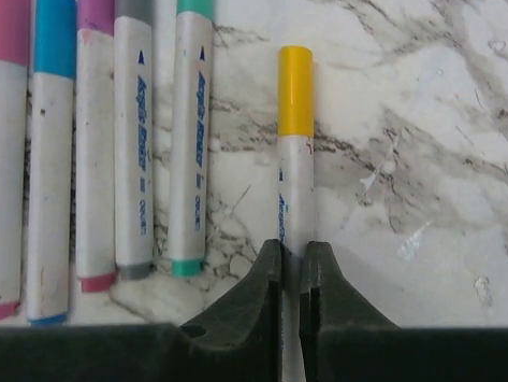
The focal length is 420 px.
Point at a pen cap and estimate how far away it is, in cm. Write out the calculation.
Location: (295, 60)
Opposite edges: (295, 46), (295, 135)
Span in the image = 135 − 46 = 89 px
Actual span ≈ 3.0 cm
Depth = focal length × actual span ÷ span in the image = 420 × 3.0 ÷ 89 = 14.2 cm
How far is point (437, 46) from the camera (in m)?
0.158
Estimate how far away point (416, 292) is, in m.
0.162
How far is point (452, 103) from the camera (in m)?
0.159
